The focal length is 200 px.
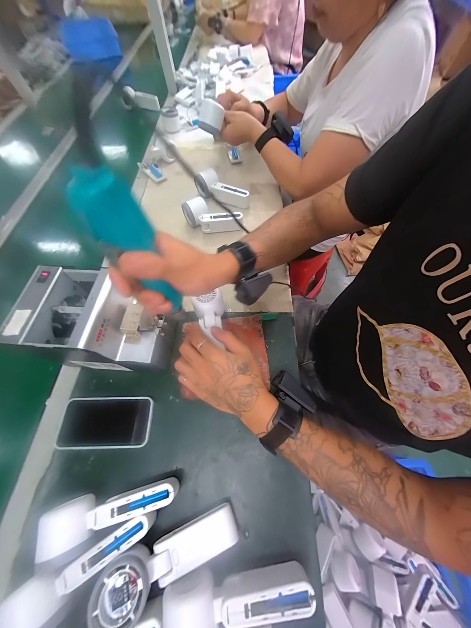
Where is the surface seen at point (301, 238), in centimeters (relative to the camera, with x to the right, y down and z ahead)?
(11.5, -13.2, 35.2)

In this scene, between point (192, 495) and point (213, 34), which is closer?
point (192, 495)

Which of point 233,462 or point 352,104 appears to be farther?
point 352,104

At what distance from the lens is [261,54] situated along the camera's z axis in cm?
110.2

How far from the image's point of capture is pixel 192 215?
1.638 ft

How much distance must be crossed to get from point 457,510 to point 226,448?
0.267 metres

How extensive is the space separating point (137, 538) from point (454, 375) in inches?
15.57

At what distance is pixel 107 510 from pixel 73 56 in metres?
2.142

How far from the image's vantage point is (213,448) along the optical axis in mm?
322

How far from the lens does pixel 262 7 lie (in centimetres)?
102.7

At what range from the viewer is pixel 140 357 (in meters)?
0.308

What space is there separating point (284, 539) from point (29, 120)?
1865 mm

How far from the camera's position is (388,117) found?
0.408 meters

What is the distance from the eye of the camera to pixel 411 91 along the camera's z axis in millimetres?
389

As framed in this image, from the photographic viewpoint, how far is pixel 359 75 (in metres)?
0.390

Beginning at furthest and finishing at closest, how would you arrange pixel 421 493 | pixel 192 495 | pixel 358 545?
1. pixel 358 545
2. pixel 192 495
3. pixel 421 493

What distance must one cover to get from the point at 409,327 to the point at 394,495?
0.191 metres

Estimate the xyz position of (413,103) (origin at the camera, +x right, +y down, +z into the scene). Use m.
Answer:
(0.357, -0.423, 0.404)

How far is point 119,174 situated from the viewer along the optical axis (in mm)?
1200

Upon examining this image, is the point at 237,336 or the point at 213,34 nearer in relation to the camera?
the point at 237,336

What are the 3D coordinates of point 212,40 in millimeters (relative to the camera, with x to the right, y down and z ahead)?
(-139, -1638, 1208)

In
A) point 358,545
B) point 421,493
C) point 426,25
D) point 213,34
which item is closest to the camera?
point 421,493

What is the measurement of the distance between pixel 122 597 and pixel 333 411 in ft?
1.375
